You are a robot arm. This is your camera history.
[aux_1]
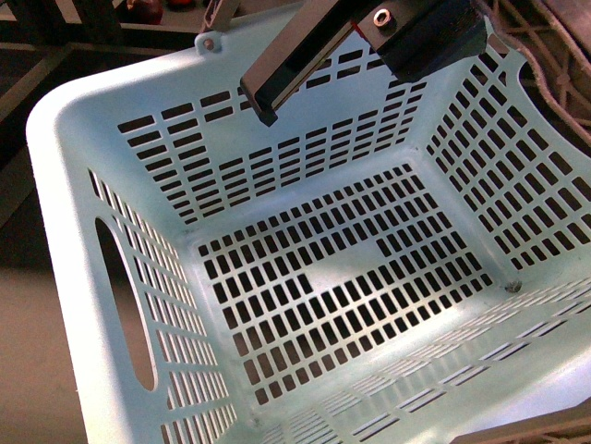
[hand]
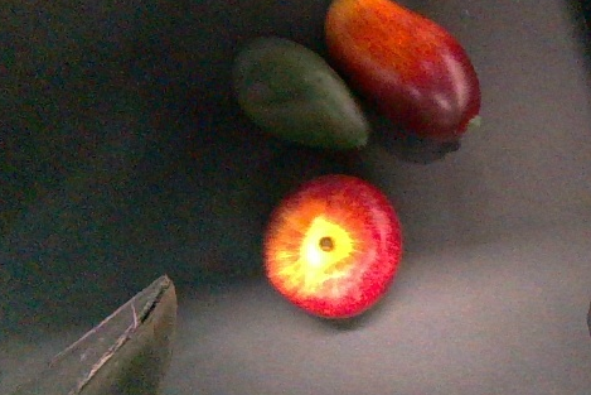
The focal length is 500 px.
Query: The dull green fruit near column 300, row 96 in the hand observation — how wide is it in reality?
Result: 2.2 inches
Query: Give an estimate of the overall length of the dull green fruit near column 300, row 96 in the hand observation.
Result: 3.9 inches
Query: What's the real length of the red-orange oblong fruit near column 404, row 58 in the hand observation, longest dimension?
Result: 4.8 inches
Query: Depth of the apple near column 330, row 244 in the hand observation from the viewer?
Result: 10.0 inches
